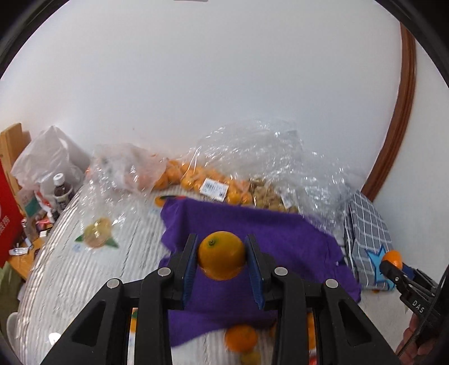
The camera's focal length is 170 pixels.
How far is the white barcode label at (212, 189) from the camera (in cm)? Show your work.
Actual span ≈ 5.7 cm
Endpoints: (202, 185), (225, 194)
Span in the image = √((225 − 202)² + (194 − 185)²) = 25 px
Depth = focal length × actual span / span in the image = 170 × 5.7 / 25 = 38.8 cm
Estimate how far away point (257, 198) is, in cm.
40.0
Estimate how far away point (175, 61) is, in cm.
31.2
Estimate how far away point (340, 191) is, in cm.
33.8
